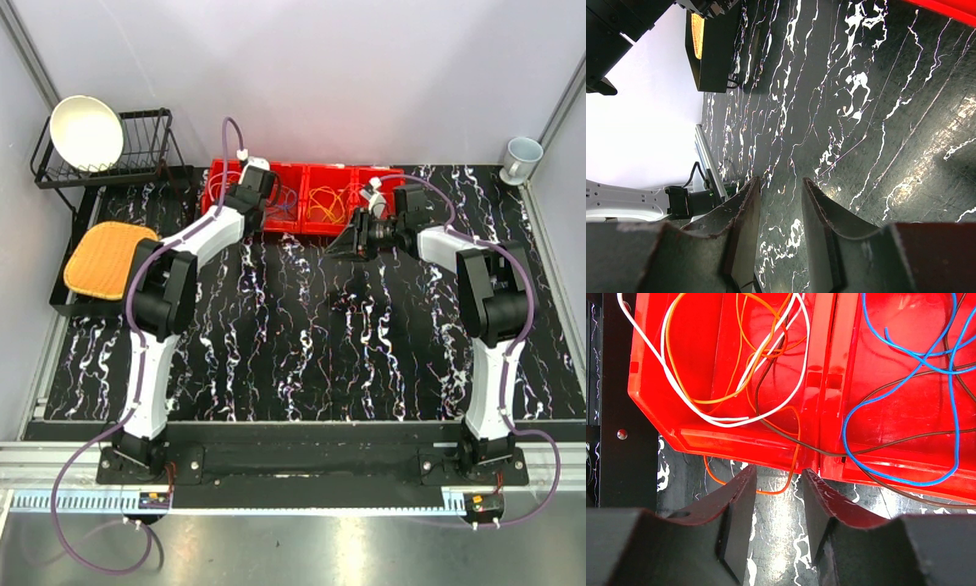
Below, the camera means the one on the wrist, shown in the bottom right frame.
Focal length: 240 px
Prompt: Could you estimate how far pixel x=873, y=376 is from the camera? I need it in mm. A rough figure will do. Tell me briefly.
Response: Measured from the camera, pixel x=873, y=376 is 179 millimetres away.

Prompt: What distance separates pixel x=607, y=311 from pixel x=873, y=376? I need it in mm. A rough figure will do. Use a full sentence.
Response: Measured in 3D, the distance from pixel x=607, y=311 to pixel x=873, y=376 is 197 millimetres.

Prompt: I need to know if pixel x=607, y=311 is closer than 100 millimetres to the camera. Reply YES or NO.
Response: NO

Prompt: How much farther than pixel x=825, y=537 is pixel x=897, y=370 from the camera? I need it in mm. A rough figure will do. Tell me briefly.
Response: Depth-wise, pixel x=897, y=370 exceeds pixel x=825, y=537 by 93 millimetres.

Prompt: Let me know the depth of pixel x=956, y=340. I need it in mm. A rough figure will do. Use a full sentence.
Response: Relative to the camera, pixel x=956, y=340 sits at a depth of 164 millimetres.

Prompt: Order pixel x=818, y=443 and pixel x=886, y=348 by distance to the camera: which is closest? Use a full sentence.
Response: Comparing pixel x=818, y=443 and pixel x=886, y=348, the smaller distance from the camera belongs to pixel x=818, y=443.

